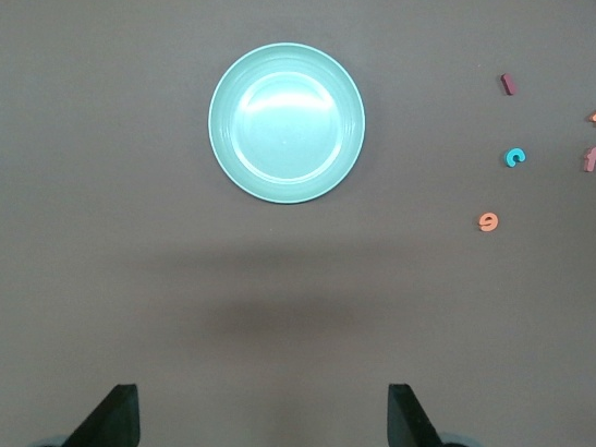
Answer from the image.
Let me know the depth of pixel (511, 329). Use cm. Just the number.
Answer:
61.3
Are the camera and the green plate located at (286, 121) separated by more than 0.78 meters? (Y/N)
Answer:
N
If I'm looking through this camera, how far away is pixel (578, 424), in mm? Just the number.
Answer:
641
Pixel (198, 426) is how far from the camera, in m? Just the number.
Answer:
0.620
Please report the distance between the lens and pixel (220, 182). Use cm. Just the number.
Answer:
56.5
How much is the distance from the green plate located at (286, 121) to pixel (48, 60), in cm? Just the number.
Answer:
31.2
